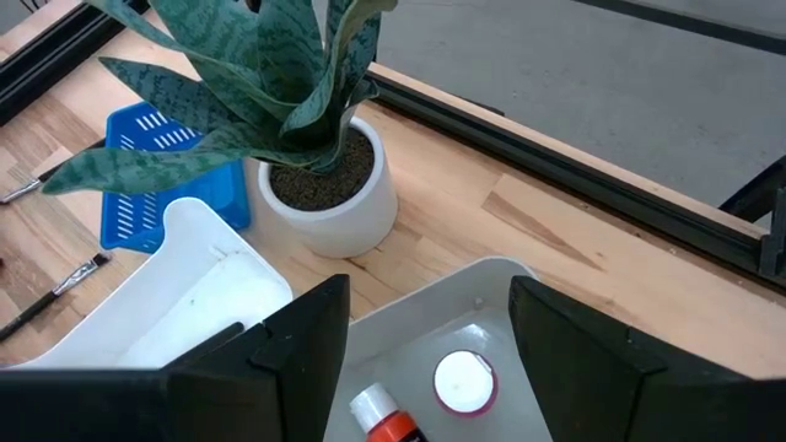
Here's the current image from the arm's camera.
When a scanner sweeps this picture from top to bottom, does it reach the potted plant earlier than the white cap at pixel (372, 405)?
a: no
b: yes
b
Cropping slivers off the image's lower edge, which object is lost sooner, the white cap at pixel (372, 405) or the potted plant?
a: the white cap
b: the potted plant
a
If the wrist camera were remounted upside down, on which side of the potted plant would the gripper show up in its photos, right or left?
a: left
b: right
a
